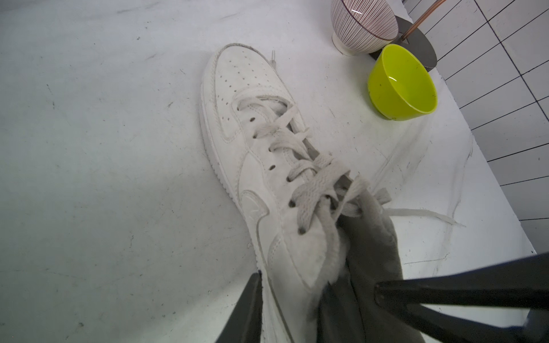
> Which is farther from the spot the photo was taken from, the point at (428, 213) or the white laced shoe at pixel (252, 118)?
the point at (428, 213)
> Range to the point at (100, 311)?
4.8 inches
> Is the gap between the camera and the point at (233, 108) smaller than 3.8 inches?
no
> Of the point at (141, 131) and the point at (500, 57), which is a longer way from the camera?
the point at (500, 57)
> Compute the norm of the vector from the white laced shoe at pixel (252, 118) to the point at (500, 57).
24.2 inches
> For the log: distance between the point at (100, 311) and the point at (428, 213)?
14.5 inches
